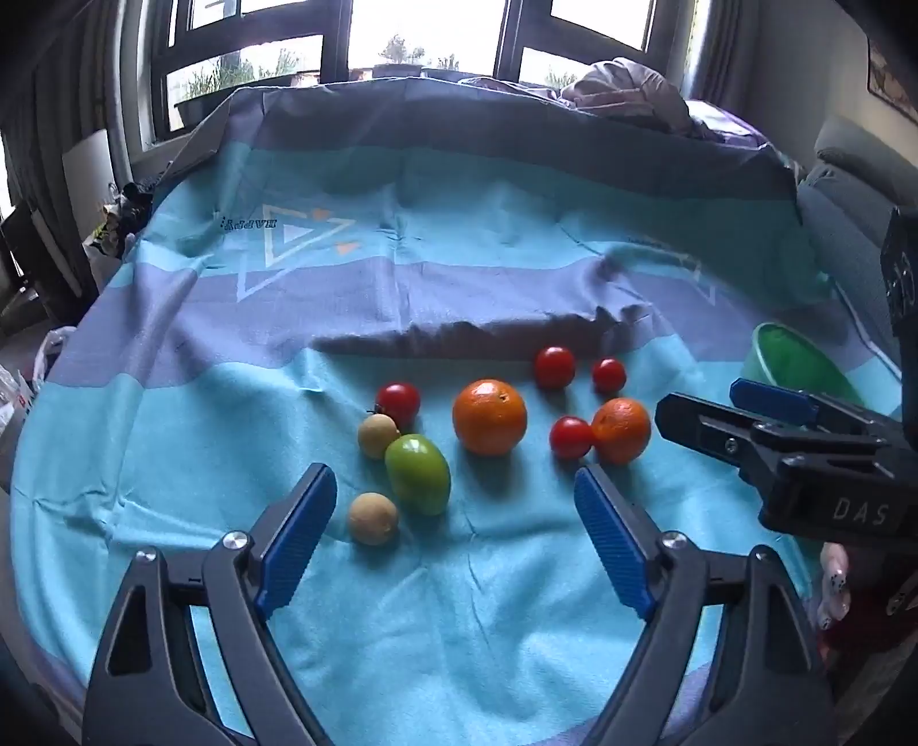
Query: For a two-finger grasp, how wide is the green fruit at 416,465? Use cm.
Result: 3 cm
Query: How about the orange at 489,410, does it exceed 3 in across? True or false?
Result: false
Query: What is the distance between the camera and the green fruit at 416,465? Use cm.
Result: 18 cm
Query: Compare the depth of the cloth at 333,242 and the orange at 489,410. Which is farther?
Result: the cloth
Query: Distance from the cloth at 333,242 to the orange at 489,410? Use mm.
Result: 305 mm
